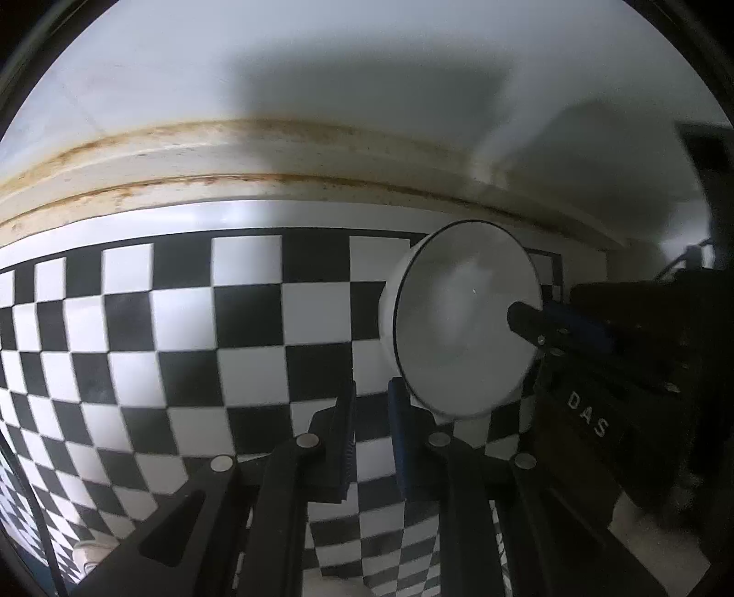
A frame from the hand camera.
How far away does point (329, 390) sit from the point where this was shot in centimetres? Round it. Tell me briefly.
Answer:
About 16cm.
Compare the depth of point (565, 275) and point (436, 123). Which is farther? Tell me briefly.
Answer:
Point (565, 275), I'd say.
closest to cam between point (319, 103) and point (307, 328)? Tell me briefly.
Answer:
Closer: point (319, 103)
How far do you reckon point (329, 390) is from point (319, 103) in centimetres? Round it. Tell me briefly.
Answer:
approx 15cm
Please report the distance between the lens and point (165, 481). [centimetres] Round it. Tell me briefly.
Answer:
I'd estimate 12cm.
